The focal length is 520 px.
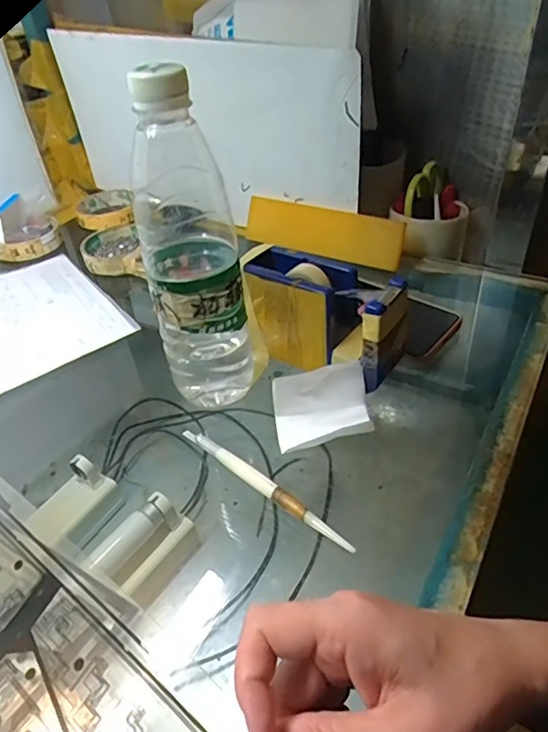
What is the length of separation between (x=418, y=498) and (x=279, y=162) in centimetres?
39.0

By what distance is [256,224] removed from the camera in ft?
2.045

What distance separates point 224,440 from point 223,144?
34.2cm

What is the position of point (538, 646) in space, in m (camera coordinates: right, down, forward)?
(0.114, 0.120, 0.223)

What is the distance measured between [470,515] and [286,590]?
218mm

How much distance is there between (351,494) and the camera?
0.541 meters

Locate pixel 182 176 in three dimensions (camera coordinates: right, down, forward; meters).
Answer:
(-0.059, -0.123, 0.337)

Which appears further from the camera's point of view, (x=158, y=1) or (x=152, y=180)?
(x=158, y=1)

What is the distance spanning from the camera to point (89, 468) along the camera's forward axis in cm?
50.8

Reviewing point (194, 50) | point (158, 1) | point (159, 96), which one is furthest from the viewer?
point (158, 1)

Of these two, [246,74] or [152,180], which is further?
[246,74]

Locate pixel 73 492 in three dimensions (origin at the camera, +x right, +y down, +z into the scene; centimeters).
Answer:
(-20.1, 12.7, 52.1)

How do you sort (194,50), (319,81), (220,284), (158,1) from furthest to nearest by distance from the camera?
(158,1), (194,50), (319,81), (220,284)

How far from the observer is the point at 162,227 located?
0.361 m

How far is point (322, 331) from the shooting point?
0.390m

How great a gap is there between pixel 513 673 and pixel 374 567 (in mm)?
275

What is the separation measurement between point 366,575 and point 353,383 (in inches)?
7.90

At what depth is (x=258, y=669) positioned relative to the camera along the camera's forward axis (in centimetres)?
20.1

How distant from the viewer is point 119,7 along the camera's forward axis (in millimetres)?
797

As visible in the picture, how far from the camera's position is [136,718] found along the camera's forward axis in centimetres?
23.5

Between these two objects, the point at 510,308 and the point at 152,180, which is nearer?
the point at 152,180

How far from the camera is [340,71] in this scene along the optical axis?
47.3 centimetres

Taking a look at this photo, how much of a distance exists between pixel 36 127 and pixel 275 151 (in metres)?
0.359
